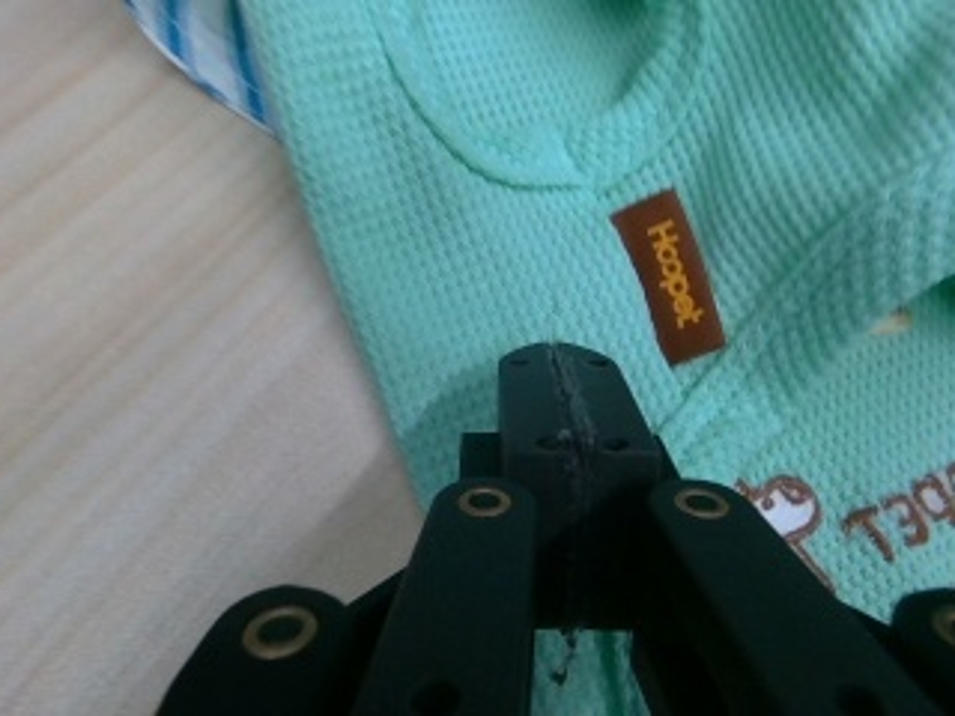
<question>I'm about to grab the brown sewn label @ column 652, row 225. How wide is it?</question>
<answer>1.3 cm</answer>
